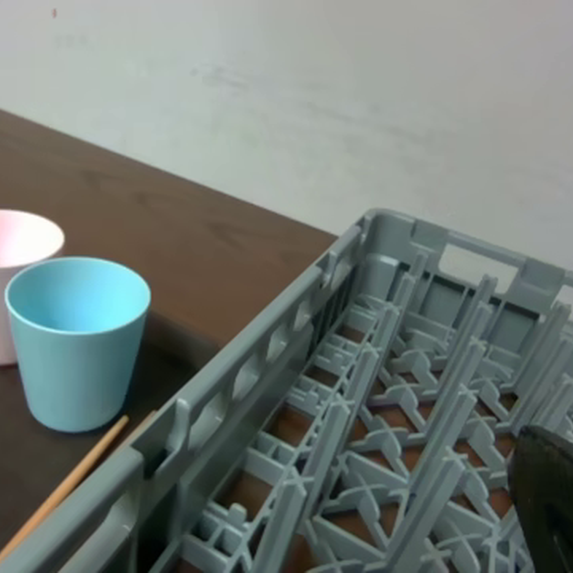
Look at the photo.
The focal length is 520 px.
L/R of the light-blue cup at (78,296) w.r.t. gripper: left
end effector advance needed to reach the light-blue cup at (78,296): 21.2 centimetres
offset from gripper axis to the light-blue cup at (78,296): left by 10.5 centimetres, down by 6.8 centimetres
